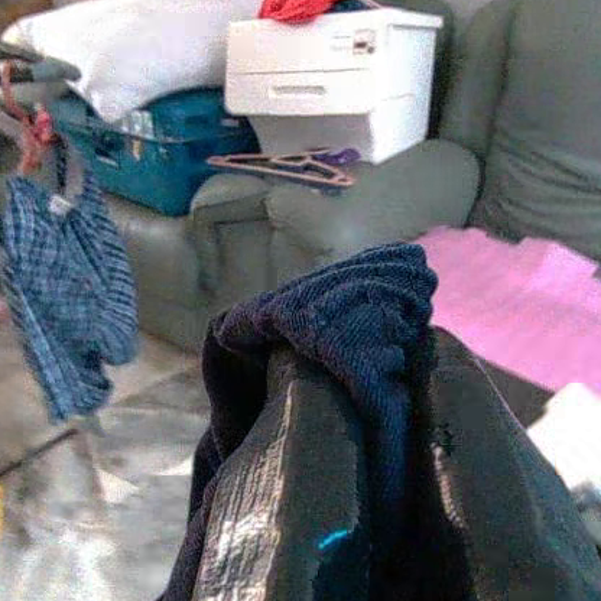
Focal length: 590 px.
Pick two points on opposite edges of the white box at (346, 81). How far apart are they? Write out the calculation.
Real size ≈ 44.3 cm
Opposite edges: (228, 72), (431, 89)
Size in pixels = √((431 − 228)² + (89 − 72)²) = 204 px
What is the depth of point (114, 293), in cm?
93.9
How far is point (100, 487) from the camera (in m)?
1.181
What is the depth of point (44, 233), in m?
0.819
